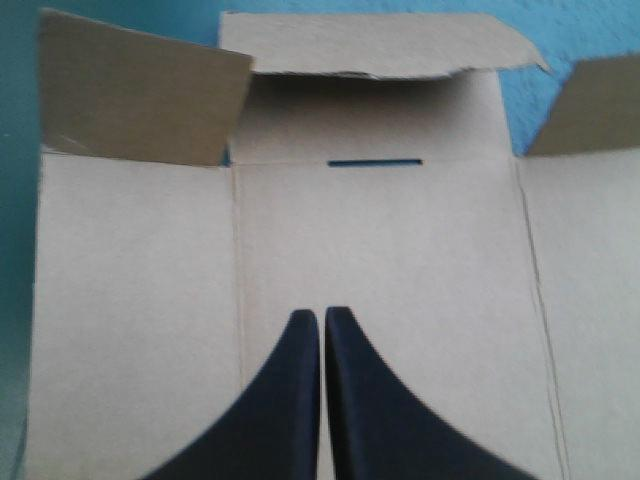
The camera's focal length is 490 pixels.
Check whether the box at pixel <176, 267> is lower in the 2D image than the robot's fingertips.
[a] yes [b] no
[b]
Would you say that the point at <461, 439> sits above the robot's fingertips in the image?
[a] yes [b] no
[b]
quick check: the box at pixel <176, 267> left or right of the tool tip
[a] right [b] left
[b]
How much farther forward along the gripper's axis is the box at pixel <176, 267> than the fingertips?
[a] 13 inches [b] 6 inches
[b]
